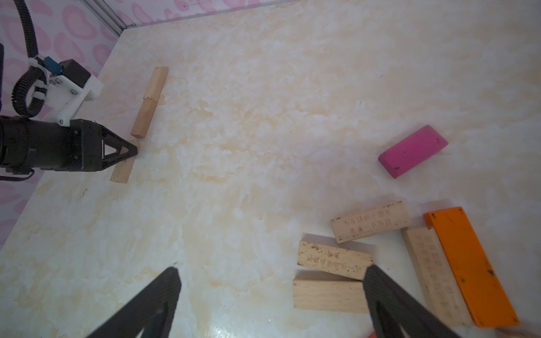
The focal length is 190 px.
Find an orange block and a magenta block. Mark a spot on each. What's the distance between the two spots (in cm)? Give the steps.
Orange block: pixel (487, 302), depth ~ 15.7 cm
Magenta block: pixel (425, 142), depth ~ 20.7 cm
Difference across the image ~ 13.1 cm
Depth difference = 20.7 - 15.7 = 5.0 cm
Distance = sqrt(difference across the image**2 + depth difference**2) = sqrt(13.1**2 + 5.0**2) = 14.0 cm
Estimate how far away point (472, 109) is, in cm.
21.8
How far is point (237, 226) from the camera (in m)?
0.258
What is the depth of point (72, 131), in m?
0.255
